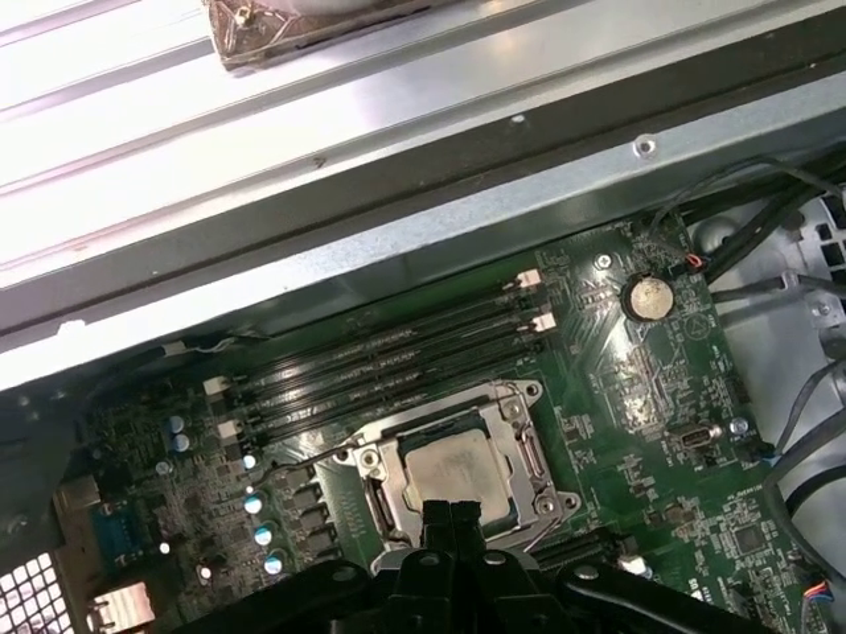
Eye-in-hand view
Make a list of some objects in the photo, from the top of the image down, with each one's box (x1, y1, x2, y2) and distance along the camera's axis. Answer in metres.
1. black cable: [705, 151, 846, 284]; 0.256 m
2. black cable: [648, 156, 841, 235]; 0.231 m
3. green motherboard: [89, 219, 802, 633]; 0.246 m
4. black cable: [711, 275, 846, 304]; 0.256 m
5. silver CPU processor: [336, 380, 580, 548]; 0.237 m
6. black cable: [763, 408, 846, 586]; 0.195 m
7. black cable: [254, 444, 356, 486]; 0.244 m
8. black cable: [785, 465, 846, 516]; 0.247 m

